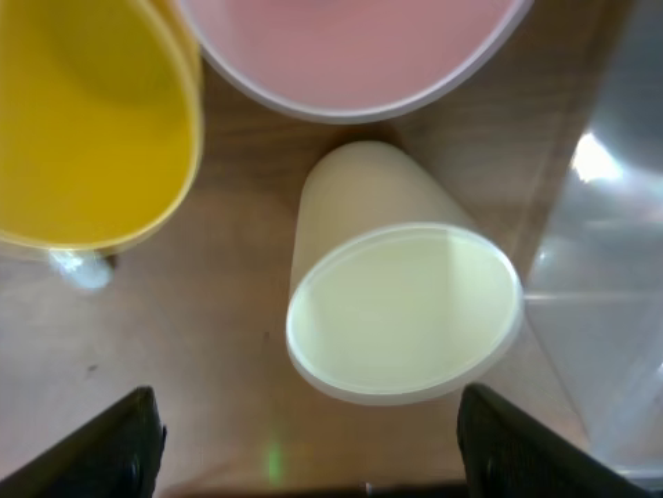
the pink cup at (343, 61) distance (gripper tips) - 3.0 in
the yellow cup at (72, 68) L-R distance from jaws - Left 3.3 in
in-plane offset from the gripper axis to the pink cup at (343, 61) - Right 0.3 in, then up 2.6 in
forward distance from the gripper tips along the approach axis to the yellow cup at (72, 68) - 3.8 in
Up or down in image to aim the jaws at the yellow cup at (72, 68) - Up
